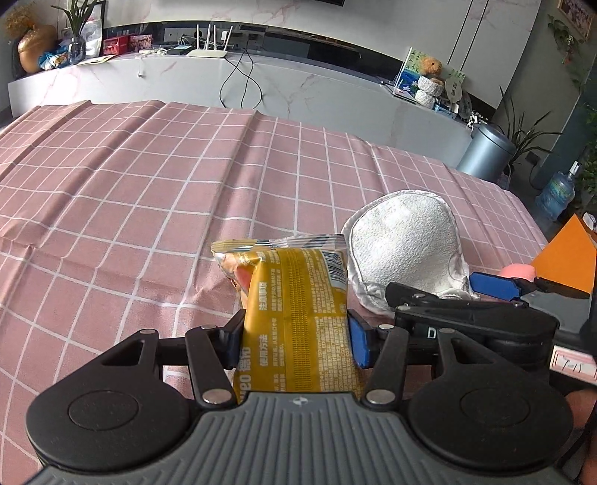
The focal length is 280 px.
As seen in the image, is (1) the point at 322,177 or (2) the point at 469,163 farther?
(2) the point at 469,163

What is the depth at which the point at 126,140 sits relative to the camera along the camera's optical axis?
0.284 meters

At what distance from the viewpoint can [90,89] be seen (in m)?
1.034

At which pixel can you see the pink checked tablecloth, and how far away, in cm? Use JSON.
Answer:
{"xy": [131, 209], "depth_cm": 21.6}

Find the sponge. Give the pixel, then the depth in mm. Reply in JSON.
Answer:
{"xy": [517, 269], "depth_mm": 226}

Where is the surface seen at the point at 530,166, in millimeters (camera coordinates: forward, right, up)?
(1555, 1803, 658)

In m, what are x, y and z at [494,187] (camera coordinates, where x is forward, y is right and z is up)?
(0.458, 0.396, 0.128)

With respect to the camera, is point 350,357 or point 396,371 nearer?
point 396,371

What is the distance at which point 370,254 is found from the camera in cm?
22.8

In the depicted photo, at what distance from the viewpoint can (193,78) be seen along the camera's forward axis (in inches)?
43.05

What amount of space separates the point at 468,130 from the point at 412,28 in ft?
2.142

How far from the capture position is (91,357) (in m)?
0.130

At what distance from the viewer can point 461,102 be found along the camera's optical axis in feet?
4.144

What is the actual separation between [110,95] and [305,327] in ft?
5.583

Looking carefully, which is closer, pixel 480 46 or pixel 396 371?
pixel 396 371

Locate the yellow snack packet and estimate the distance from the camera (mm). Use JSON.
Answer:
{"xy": [295, 317], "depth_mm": 122}

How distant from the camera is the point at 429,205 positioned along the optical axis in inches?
9.25

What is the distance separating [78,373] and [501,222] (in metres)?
0.511

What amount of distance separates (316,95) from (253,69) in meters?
0.324

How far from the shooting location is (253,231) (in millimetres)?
229
